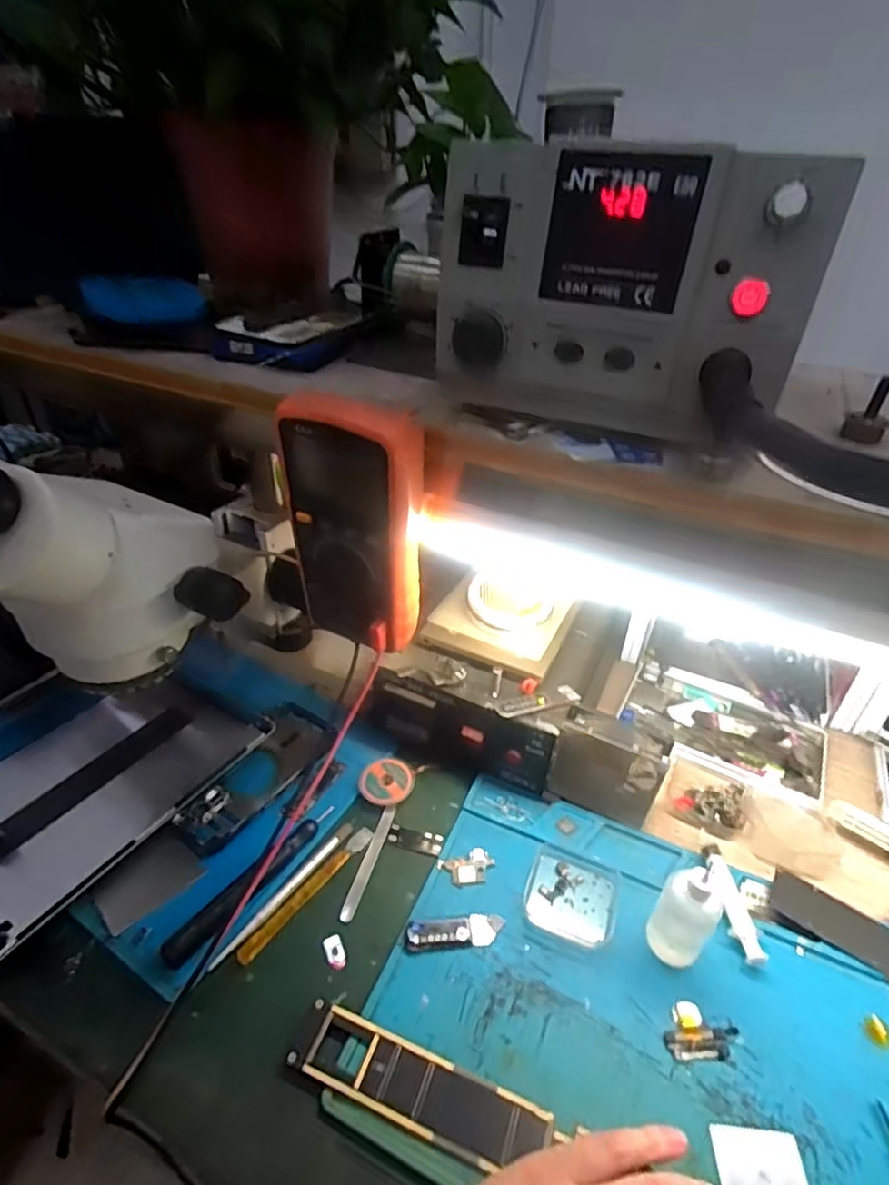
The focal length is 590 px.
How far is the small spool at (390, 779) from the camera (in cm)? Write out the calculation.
Opposite edges: (357, 783), (415, 783)
Real span across the line of sight ≈ 4.8 cm
Span in the image = 415 − 357 = 58 px
Depth = focal length × real span / span in the image = 590 × 4.8 / 58 = 48.8 cm
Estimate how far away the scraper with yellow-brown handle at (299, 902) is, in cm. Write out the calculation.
Opposite edges: (237, 961), (369, 830)
Real span across the line of sight ≈ 13.3 cm
Span in the image = √((369 − 237)² + (961 − 830)²) = 186 px
Depth = focal length × real span / span in the image = 590 × 13.3 / 186 = 42.2 cm
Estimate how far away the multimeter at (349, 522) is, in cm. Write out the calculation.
Opposite edges: (353, 400), (353, 642)
Real span across the line of sight ≈ 16.1 cm
Span in the image = 642 − 400 = 242 px
Depth = focal length × real span / span in the image = 590 × 16.1 / 242 = 39.3 cm
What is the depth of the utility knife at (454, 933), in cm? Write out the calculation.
Opposite edges: (403, 936), (501, 929)
Real span across the line of sight ≈ 6.7 cm
Span in the image = √((501 − 403)² + (936 − 929)²) = 98 px
Depth = focal length × real span / span in the image = 590 × 6.7 / 98 = 40.3 cm
